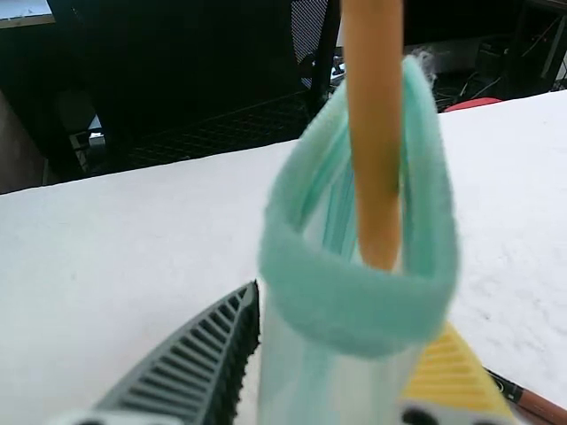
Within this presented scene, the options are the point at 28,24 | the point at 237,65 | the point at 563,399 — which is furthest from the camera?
the point at 28,24

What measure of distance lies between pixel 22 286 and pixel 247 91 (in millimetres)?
605

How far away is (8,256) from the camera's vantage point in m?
0.382

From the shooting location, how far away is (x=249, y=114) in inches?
34.50

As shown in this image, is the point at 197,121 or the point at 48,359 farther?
the point at 197,121

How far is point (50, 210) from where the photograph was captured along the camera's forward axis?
43.4 cm

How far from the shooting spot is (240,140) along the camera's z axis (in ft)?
2.914

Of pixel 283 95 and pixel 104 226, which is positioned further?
pixel 283 95

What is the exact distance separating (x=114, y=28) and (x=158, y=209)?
44.5 cm

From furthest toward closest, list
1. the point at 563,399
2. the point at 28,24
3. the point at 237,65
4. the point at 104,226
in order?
the point at 28,24 > the point at 237,65 > the point at 104,226 > the point at 563,399

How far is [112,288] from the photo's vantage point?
34.0 centimetres

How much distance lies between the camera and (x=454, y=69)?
218.8 centimetres

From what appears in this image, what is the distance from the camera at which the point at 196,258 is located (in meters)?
0.357

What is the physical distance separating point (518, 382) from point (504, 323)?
0.152 feet

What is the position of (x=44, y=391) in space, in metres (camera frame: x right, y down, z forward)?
(-0.163, 0.123, 0.271)

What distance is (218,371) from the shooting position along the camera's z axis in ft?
0.289

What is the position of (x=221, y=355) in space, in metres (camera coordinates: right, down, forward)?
(-0.015, 0.033, 0.092)

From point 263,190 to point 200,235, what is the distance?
0.281 ft

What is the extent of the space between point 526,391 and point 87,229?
1.292 ft

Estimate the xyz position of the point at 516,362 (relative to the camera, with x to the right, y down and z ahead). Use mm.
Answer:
(159, 104, 275)

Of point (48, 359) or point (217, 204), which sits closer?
point (48, 359)

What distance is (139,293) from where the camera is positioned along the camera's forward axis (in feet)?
1.088

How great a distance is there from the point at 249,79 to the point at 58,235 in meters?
0.543
